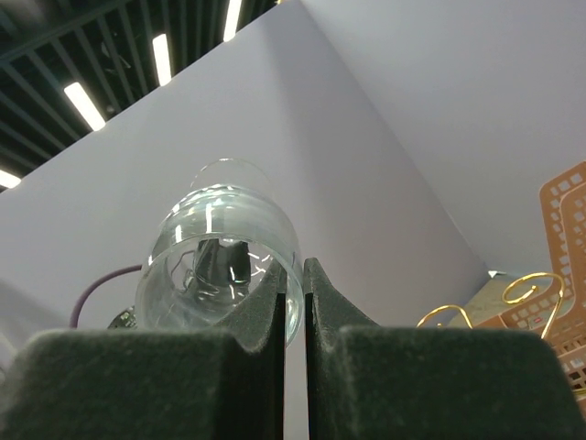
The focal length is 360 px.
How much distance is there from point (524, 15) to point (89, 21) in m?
2.223

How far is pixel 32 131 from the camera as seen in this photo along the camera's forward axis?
2.531 m

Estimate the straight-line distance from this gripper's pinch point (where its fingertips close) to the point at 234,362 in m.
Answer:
0.111

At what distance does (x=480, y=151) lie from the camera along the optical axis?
30.49 inches

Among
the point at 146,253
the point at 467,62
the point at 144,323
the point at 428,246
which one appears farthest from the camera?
the point at 428,246

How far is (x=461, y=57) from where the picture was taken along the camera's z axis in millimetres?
666

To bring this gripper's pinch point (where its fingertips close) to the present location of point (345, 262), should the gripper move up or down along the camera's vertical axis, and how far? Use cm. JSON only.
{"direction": "down", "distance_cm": 8.0}

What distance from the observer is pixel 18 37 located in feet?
5.902

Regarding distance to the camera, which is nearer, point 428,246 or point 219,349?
point 219,349

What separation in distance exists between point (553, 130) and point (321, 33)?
0.599 meters

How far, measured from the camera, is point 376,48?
32.33 inches

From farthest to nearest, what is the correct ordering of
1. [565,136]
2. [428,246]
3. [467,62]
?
[428,246] → [467,62] → [565,136]

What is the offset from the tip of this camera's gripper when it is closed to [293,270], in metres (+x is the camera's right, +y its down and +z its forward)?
(-0.001, 0.000, -0.022)

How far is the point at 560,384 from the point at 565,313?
77.0 cm

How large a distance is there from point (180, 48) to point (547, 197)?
2888 mm

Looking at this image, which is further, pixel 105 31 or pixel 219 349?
pixel 105 31

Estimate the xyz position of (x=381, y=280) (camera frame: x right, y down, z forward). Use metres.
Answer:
(0.215, 0.144, 0.941)

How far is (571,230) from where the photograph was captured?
2.021 ft

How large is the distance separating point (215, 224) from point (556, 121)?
2.215 ft

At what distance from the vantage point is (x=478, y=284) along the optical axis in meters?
1.017

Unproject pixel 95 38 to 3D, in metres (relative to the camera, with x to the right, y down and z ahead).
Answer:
(-1.247, -1.138, 2.175)

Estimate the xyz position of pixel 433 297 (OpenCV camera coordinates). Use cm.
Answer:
(36.5, 19.7, 97.4)

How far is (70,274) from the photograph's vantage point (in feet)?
2.584

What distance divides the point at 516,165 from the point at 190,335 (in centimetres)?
83.2

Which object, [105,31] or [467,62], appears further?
[105,31]

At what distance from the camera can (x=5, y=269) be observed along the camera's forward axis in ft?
2.503

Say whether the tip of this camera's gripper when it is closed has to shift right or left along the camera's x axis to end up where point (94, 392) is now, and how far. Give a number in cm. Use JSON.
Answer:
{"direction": "left", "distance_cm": 1.7}
